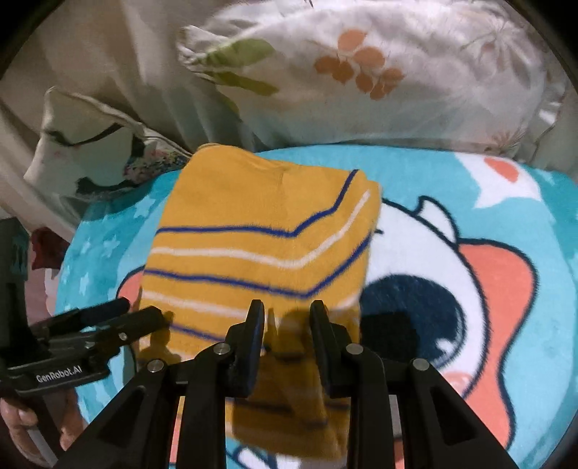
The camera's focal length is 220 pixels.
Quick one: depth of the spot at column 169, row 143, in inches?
12.2
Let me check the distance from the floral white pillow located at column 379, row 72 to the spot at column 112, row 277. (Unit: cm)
42.8
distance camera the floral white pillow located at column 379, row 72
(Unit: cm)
14.0
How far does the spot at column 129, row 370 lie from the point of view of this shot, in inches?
7.3
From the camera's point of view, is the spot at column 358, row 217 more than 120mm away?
yes
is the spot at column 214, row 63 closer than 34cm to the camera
yes
